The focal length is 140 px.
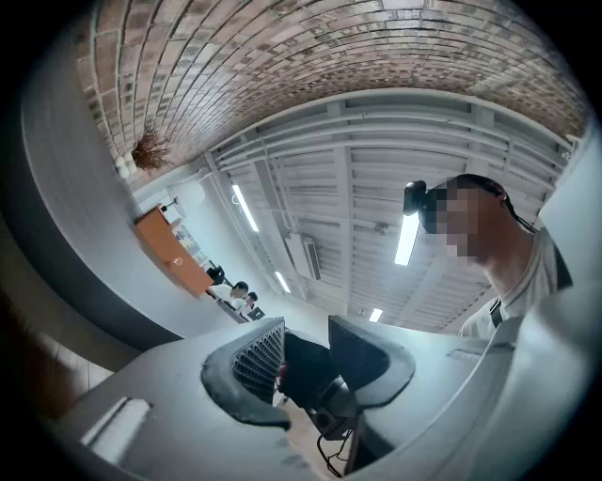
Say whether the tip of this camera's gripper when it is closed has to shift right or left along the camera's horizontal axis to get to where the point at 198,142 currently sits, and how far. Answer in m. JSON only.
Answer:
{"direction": "left", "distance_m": 1.302}

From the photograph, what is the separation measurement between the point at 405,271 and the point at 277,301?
395.0cm

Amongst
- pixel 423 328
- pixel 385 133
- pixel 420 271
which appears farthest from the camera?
pixel 423 328

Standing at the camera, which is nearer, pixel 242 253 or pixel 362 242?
pixel 362 242

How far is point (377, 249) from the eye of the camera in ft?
7.93

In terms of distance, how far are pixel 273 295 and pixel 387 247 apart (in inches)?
157.08

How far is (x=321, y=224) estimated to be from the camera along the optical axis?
2.77 meters

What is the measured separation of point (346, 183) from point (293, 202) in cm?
124.3

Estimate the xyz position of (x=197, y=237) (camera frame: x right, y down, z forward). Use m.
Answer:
(-2.677, -0.122, 3.112)

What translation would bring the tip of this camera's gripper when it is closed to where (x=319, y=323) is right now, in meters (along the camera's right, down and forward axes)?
(0.505, 2.467, 3.883)

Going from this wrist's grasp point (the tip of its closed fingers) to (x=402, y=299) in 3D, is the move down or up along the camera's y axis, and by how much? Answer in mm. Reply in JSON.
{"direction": "down", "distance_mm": 1281}

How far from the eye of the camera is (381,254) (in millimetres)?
2424

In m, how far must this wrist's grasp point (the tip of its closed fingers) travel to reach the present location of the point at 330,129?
1.77

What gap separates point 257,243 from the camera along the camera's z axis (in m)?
3.95

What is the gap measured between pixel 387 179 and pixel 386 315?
11.809 ft

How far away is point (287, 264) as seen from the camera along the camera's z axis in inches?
155.18

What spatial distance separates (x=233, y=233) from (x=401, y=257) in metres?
3.99

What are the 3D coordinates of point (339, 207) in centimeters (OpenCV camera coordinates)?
(58.3, -56.0, 219.4)

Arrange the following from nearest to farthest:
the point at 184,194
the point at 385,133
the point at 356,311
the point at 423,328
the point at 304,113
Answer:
the point at 184,194 → the point at 385,133 → the point at 304,113 → the point at 423,328 → the point at 356,311

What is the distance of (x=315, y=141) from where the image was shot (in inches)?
69.91

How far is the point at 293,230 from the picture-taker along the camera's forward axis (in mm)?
3078

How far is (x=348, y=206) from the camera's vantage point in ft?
6.87

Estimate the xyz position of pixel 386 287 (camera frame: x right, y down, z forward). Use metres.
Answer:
(1.869, 1.033, 2.829)

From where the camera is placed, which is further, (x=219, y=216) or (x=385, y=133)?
(x=219, y=216)

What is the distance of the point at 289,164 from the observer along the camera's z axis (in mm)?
2329

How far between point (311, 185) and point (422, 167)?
171.1 cm
